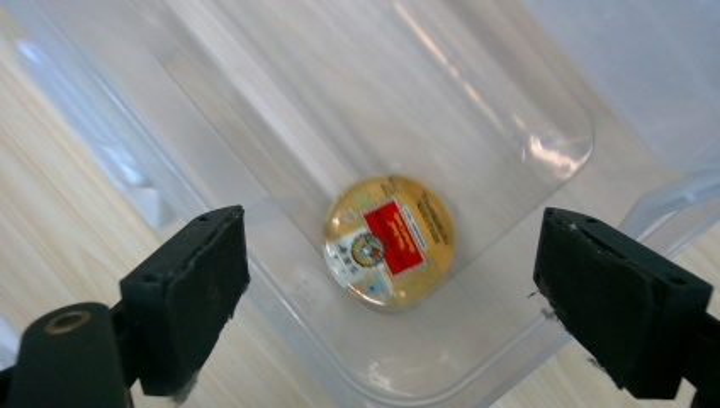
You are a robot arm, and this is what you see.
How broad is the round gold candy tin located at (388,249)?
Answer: 68 mm
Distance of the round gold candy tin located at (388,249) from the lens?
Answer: 192 mm
